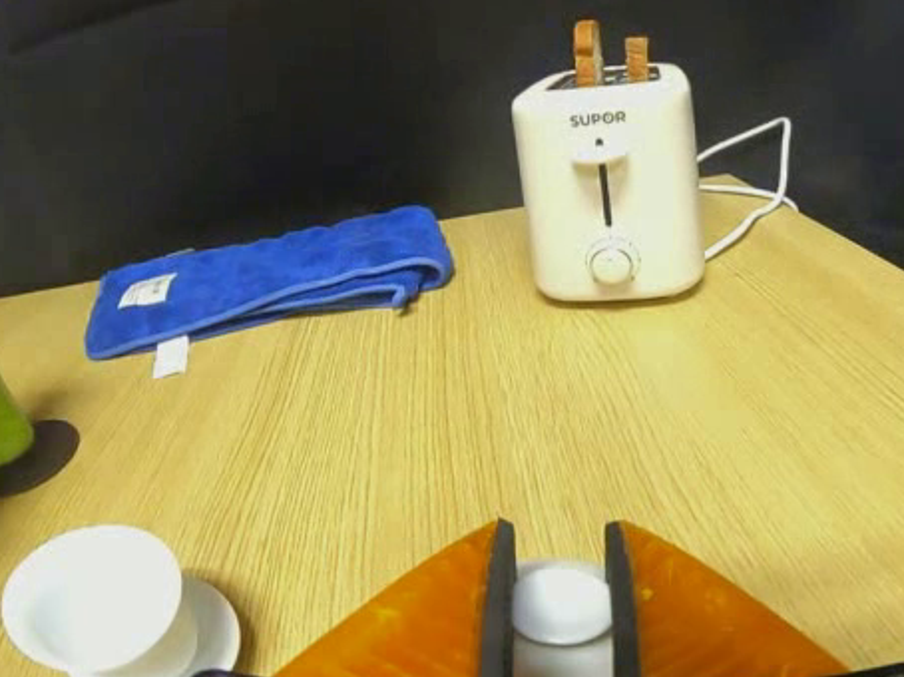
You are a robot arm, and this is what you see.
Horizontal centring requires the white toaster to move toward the left.
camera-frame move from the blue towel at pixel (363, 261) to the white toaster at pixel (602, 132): 0.19 metres right, 0.10 metres up and 0.13 metres back
